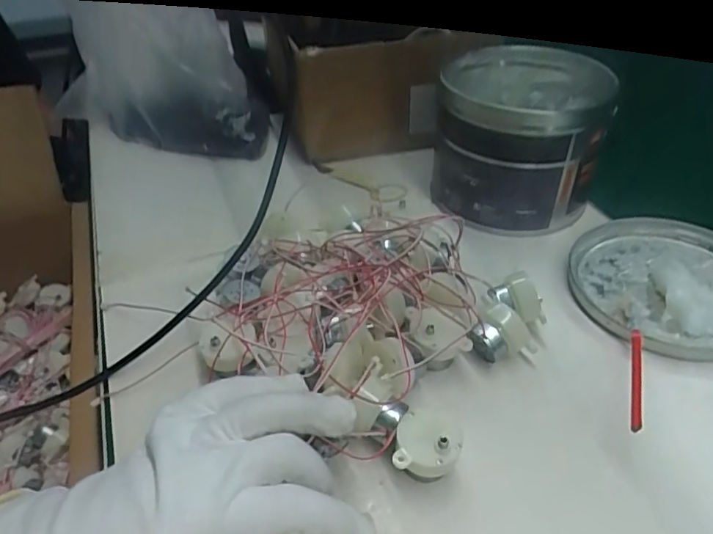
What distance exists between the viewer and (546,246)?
43.0 cm

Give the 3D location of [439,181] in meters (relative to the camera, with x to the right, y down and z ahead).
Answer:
(0.071, -0.073, 0.478)

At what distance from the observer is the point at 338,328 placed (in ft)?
1.067

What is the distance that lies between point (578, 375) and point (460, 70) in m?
0.276

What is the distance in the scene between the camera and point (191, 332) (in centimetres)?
34.6

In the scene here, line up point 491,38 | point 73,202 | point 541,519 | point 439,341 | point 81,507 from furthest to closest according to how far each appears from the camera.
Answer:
point 73,202
point 491,38
point 439,341
point 541,519
point 81,507

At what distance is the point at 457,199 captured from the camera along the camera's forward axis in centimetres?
44.9

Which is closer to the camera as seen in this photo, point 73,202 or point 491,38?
point 491,38

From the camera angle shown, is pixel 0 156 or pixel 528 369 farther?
pixel 0 156

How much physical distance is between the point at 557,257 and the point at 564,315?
2.84 inches

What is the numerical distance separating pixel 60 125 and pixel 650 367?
58.3 cm

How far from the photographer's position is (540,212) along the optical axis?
1.400 ft

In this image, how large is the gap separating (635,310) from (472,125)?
162 millimetres

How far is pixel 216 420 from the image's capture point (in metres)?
0.253

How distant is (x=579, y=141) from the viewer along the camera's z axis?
0.390 meters

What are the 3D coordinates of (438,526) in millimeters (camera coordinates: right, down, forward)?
(38, 122, 263)

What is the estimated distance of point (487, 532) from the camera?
25.9 centimetres

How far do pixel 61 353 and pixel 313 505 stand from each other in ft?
1.402

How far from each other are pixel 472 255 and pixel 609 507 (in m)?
0.209

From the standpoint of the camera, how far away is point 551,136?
39.8cm

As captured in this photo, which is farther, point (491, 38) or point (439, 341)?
point (491, 38)

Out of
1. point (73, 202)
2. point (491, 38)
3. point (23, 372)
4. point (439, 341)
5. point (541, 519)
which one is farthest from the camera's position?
point (73, 202)

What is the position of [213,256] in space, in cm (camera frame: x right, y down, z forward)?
(-10.3, -0.8, 40.1)
